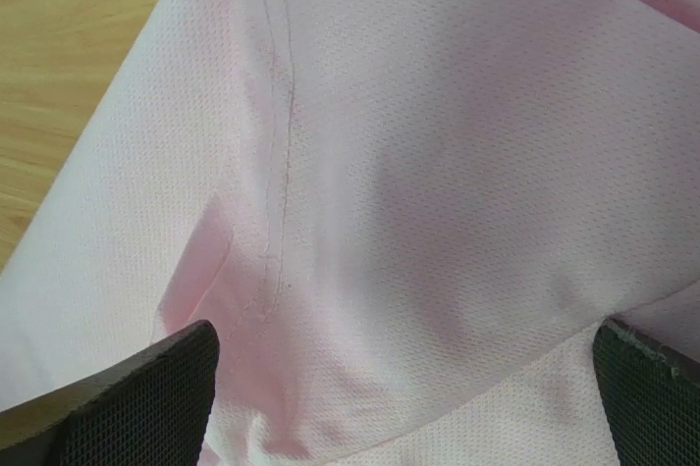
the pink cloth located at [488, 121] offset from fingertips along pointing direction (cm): 2.7
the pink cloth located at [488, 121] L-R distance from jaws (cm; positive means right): 1.7
